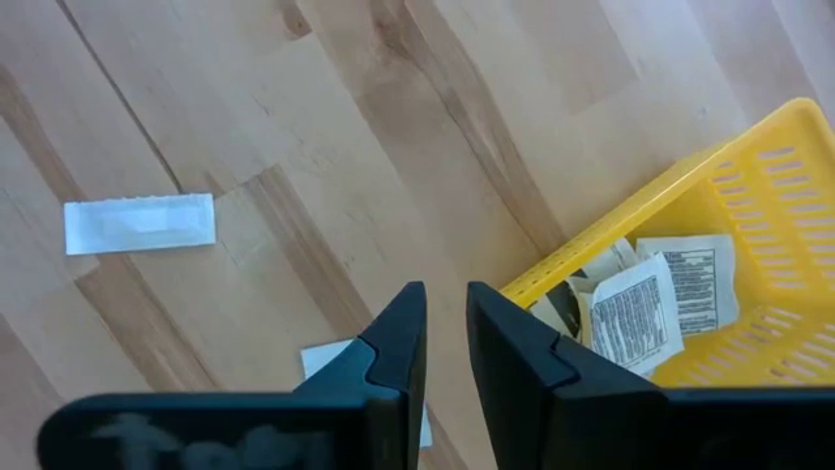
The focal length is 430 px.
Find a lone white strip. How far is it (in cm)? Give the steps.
Pixel: (138, 223)
Endpoints: (62, 229), (216, 218)
Size in pixels = √((216 − 62)² + (229 − 218)²) = 154 px
Real size ≈ 6.3 cm
Depth = focal length × real size / size in pixels = 430 × 6.3 / 154 = 17.6 cm
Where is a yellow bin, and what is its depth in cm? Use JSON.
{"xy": [626, 214], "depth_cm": 16.1}
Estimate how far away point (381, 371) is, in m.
0.063
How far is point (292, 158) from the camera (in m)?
0.192
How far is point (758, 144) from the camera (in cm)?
18.2
